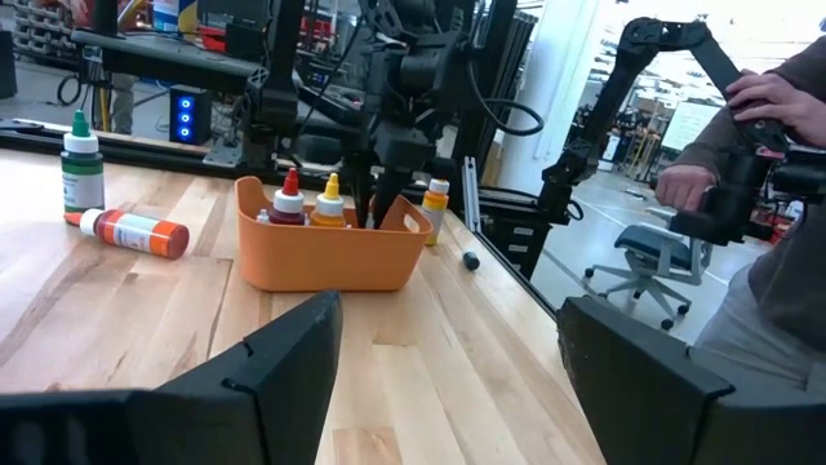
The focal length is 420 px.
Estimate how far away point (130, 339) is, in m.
0.335
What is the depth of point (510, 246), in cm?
109.4
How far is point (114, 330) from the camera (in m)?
0.340
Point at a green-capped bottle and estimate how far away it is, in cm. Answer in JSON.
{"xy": [81, 159], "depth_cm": 44.3}
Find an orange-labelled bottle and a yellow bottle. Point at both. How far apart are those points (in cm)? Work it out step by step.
Orange-labelled bottle: at (152, 237), depth ≈ 42.6 cm
Yellow bottle: at (328, 213), depth ≈ 44.6 cm
Offset in the image plane ≈ 17.9 cm
Depth offset = 44.6 - 42.6 = 2.0 cm
Total distance = √(offset in the image plane² + depth offset²) = √(17.9² + 2.0²) = 18.0 cm
